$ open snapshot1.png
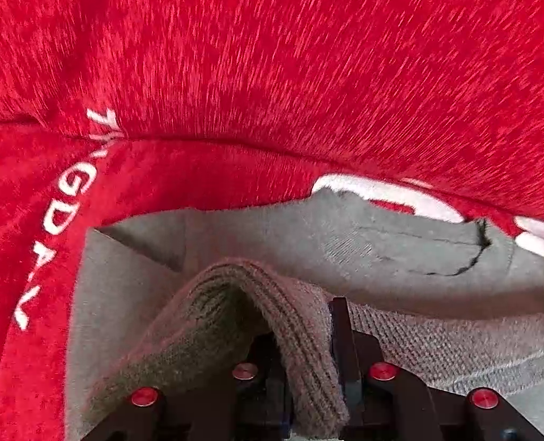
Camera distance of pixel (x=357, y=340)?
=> 9.3 cm
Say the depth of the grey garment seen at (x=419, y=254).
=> 21.2 cm
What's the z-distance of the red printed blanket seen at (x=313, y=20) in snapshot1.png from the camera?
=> 13.5 cm
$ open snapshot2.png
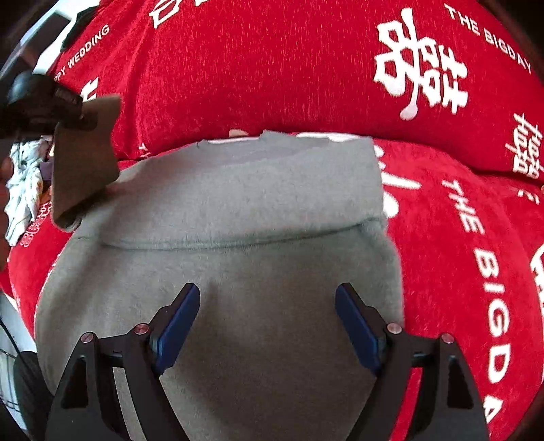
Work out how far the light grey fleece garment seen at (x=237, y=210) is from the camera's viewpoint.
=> 18.0 cm
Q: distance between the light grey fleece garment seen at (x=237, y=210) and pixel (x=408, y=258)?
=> 14.7 cm
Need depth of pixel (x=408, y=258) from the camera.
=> 13.2 cm
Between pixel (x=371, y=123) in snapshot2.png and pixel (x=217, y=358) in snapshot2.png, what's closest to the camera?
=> Pixel (x=217, y=358) in snapshot2.png
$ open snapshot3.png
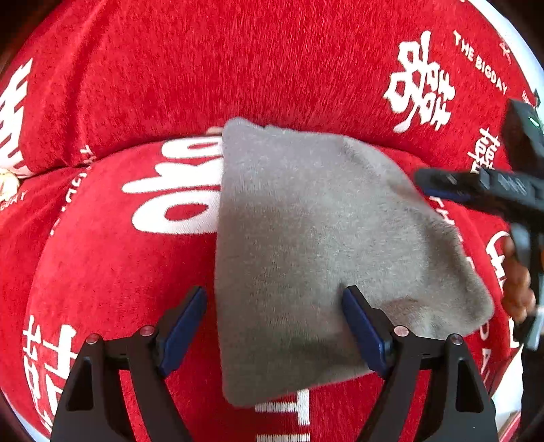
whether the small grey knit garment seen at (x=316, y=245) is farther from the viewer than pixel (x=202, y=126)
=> No
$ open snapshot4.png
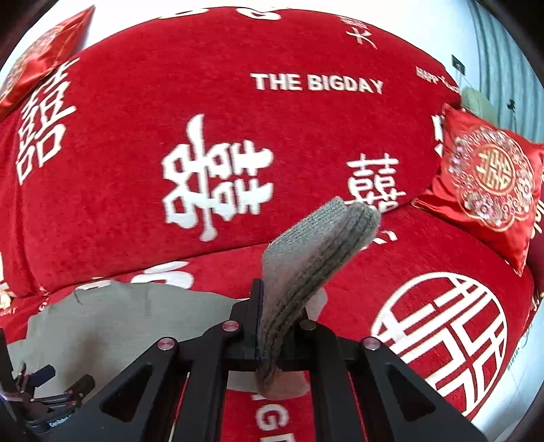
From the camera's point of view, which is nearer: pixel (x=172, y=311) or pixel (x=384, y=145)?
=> Pixel (x=172, y=311)
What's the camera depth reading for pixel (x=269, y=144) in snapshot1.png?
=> 22.3 cm
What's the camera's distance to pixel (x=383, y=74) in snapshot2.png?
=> 20.2 cm
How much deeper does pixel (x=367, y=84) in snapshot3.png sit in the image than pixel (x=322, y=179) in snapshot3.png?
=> 4.6 cm
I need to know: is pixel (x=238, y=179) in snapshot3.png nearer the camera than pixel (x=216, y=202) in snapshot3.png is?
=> Yes
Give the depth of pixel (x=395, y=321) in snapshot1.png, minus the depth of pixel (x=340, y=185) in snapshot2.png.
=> -4.0 cm
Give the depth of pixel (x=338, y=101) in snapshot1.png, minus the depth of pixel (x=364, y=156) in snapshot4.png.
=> -21.8 cm
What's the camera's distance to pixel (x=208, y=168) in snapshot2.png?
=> 25.6 cm
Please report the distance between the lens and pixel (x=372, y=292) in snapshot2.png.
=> 11.1 cm
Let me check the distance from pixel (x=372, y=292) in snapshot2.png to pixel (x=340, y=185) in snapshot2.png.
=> 10.5 cm
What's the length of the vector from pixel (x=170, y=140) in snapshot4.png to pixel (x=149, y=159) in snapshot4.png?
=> 4.7 cm
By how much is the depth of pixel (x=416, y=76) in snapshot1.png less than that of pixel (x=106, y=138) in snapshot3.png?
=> 8.7 cm
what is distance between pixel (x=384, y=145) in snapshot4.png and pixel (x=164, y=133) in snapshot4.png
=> 44.8 cm
